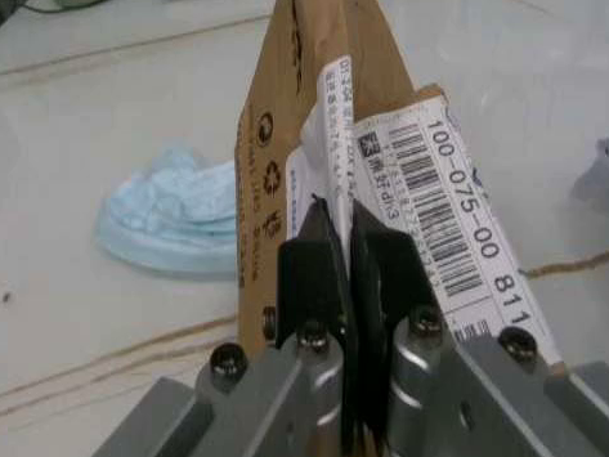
Operator: I need to know: is the box seen at [328, 104] over 8 cm from the camera?
A) No
B) Yes
Robot: B) Yes
Operator: Please report the distance between the lens and the point at [139, 240].
A) 8.1 cm
B) 15.2 cm
C) 4.3 cm
D) 28.7 cm
Robot: D) 28.7 cm
Operator: Please tell me the depth of the point at [153, 416] as seen from the camera.
A) 2.3 cm
B) 12.5 cm
C) 7.1 cm
D) 4.1 cm
Robot: C) 7.1 cm
Operator: Could you check which is nearer to the camera, the point at [440, 50] or the point at [54, 85]?
A) the point at [440, 50]
B) the point at [54, 85]
Robot: A) the point at [440, 50]
Operator: How much more remote from the camera is the point at [214, 50] than the point at [52, 300]?
A) 9.6 cm
B) 14.0 cm
C) 6.6 cm
Robot: B) 14.0 cm
